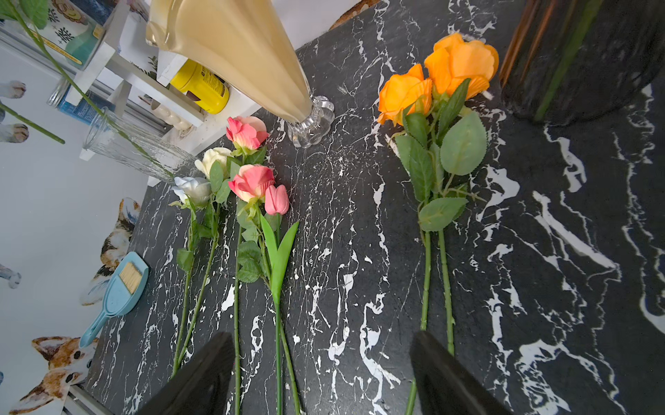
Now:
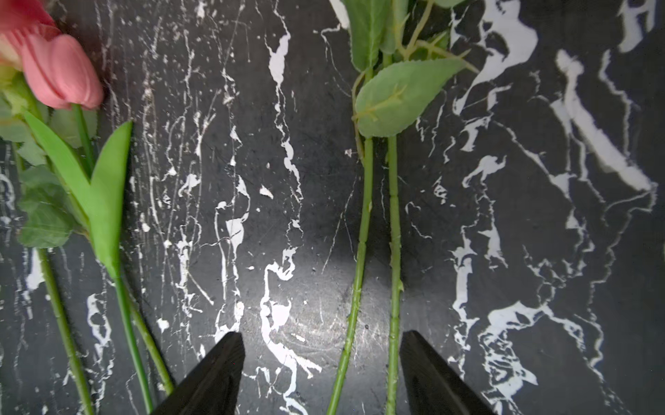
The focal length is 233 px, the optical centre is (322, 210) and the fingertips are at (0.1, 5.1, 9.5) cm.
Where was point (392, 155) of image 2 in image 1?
[441, 241]
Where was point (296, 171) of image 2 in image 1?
[386, 248]
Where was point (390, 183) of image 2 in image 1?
[441, 256]
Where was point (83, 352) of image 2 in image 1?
[242, 355]
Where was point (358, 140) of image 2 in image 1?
[422, 233]
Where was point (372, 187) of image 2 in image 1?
[431, 258]
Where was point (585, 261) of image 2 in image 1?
[582, 313]
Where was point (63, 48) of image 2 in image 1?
[280, 190]
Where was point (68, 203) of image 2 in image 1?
[260, 260]
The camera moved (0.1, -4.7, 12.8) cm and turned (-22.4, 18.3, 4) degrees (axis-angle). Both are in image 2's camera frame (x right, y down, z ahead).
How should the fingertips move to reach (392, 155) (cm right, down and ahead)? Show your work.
Same point in image 1: (441, 241)
Lens distortion: small
Corrected for the turn = (441, 241) rotated by (22.4, -18.3, -4) degrees = (358, 144)
Shift in x = 358 − 392 = -34 px
Pixels from centre = 358 − 322 = 36 px
Depth = (focal length × move right − pixels from centre × move ahead) ÷ shift = (233 × 0.1 − 36 × 12.8) ÷ (-34) = (23.3 − 460.8) ÷ (-34) = -437.5 ÷ (-34) = 12.9 cm
Right of the camera ≈ 3.9 cm
Down from the camera ≈ -2.8 cm
From the fingertips = (right, down, depth) − fingertips = (3.9, -2.8, 12.9) − (0.1, 5.1, 9.5) = (3.8, -7.9, 3.4) cm
Between the fingers? no
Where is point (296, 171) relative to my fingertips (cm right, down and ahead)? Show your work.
Same point in image 1: (386, 248)
Lens distortion: small, but non-square pixels can throw off triangulation
Estimated depth ≈ 15.2 cm
Right of the camera = (x − centre x) × depth ÷ focal length = (296 − 322) × 15.2 ÷ 233 = -1.7 cm
Down from the camera = (y − centre y) × depth ÷ focal length = (171 − 210) × 15.2 ÷ 233 = -2.5 cm
From the fingertips = (right, down, depth) − fingertips = (-1.7, -2.5, 15.2) − (0.1, 5.1, 9.5) = (-1.8, -7.6, 5.7) cm
Between the fingers? no
